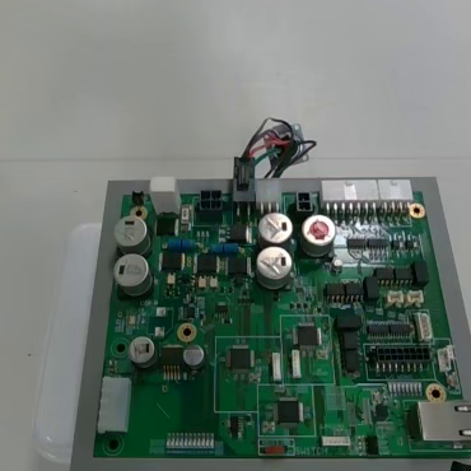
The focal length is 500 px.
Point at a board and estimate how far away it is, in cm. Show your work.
Location: (368, 335)
Opposite edges: (107, 325), (448, 325)
Span in the image = 448 − 107 = 341 px
Actual span ≈ 17.3 cm
Depth = focal length × actual span / span in the image = 500 × 17.3 / 341 = 25.4 cm
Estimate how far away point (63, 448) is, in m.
0.257
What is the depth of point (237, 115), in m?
0.503
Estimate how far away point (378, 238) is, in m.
0.273
